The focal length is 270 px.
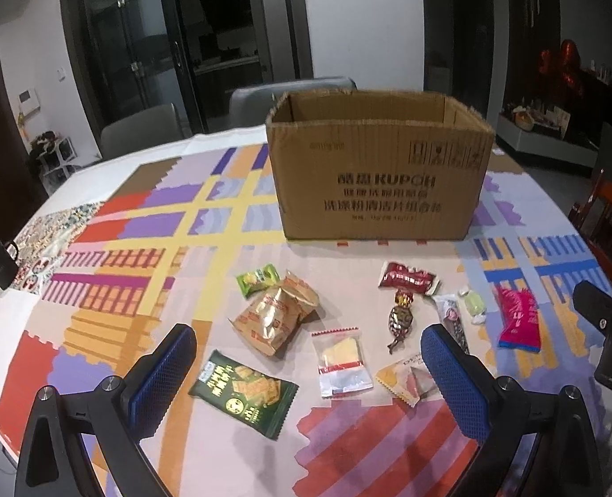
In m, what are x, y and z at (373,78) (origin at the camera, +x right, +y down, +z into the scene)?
(0.350, -0.892, 1.199)

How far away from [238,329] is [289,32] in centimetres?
150.1

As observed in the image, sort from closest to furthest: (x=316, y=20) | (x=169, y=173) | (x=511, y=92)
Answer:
(x=169, y=173) → (x=316, y=20) → (x=511, y=92)

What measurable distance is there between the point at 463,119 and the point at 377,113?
0.12 meters

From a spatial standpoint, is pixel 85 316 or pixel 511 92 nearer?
pixel 85 316

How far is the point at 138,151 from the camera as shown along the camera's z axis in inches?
31.54

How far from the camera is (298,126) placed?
23.4 centimetres

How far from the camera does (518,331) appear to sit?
0.641 ft

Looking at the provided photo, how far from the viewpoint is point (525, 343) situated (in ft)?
0.64

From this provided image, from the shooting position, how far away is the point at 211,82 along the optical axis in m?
2.85

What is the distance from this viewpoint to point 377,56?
111.2cm

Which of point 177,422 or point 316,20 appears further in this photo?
point 316,20

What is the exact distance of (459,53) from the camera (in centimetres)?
227.5

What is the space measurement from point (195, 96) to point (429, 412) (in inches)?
71.07

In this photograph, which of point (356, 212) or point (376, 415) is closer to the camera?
point (376, 415)

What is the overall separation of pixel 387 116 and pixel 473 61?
10.107ft

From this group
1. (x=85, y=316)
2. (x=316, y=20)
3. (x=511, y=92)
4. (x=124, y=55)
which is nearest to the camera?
(x=85, y=316)

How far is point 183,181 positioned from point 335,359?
0.47 meters

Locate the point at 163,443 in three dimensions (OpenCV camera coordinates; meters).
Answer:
(-0.128, 0.176, 0.174)

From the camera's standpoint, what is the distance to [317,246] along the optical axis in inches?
13.14

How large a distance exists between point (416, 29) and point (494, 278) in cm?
138.7

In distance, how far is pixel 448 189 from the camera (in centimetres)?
26.0

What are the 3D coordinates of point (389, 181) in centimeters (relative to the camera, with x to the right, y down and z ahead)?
(8.5, -6.8, 26.4)
